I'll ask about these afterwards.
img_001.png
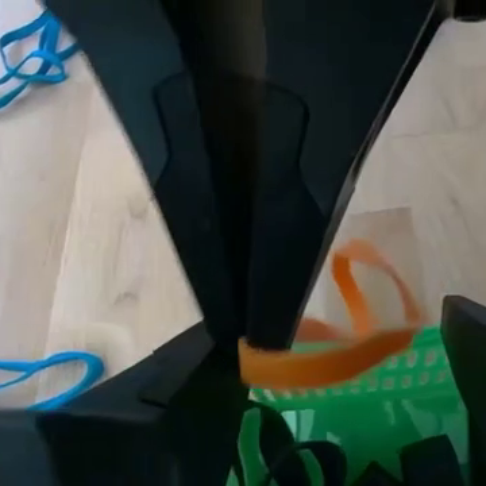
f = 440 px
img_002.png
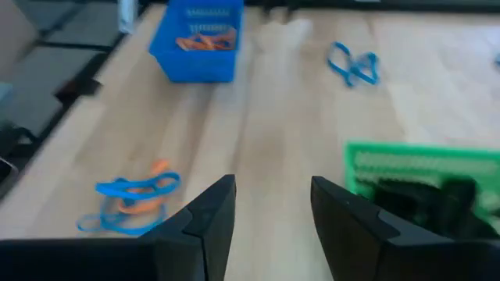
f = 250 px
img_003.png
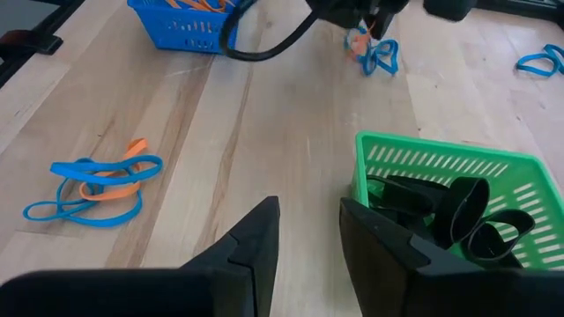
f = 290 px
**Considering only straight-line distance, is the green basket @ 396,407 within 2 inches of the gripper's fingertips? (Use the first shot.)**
no

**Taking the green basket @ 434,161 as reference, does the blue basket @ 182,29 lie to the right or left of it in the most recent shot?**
left

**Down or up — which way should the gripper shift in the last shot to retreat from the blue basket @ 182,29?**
down

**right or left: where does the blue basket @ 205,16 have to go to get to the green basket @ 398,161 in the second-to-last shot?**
right

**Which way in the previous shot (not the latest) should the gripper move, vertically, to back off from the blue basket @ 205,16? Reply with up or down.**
down

